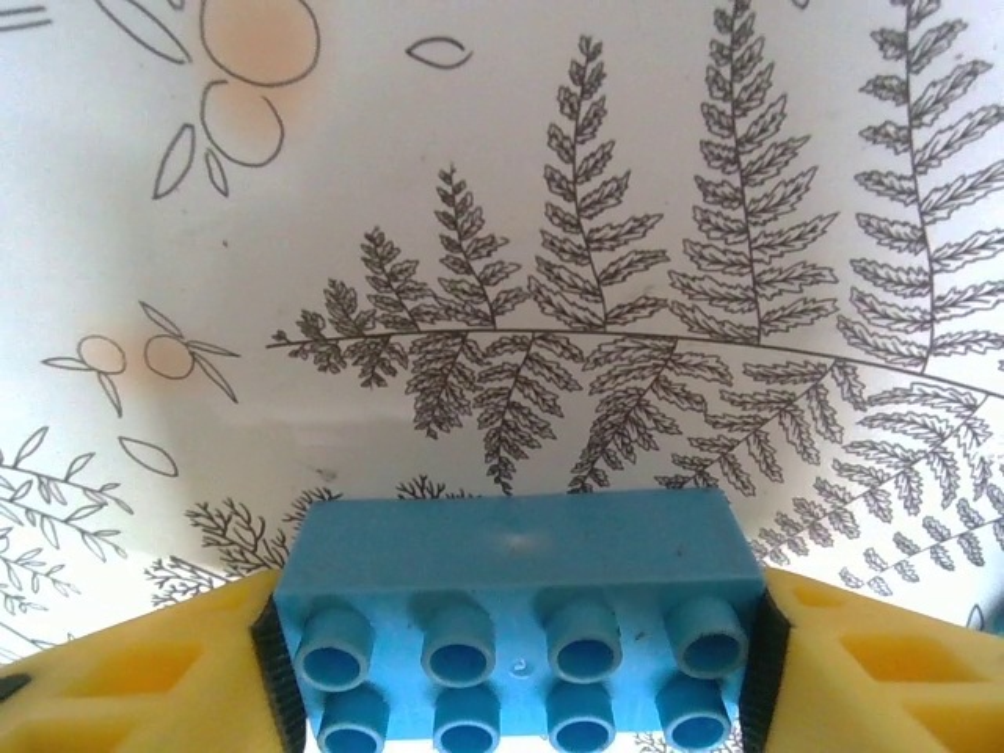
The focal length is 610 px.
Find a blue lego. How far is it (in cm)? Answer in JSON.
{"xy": [584, 618], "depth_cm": 7.8}
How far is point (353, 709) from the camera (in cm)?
8.4
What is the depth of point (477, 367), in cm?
8.5
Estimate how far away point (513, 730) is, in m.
0.092
